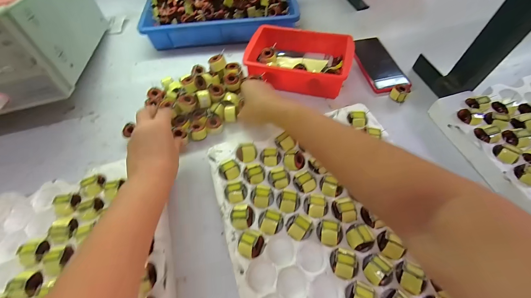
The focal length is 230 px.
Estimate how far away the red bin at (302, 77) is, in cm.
47.8
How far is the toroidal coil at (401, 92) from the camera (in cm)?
44.6
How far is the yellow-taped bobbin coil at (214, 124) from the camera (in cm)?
42.2
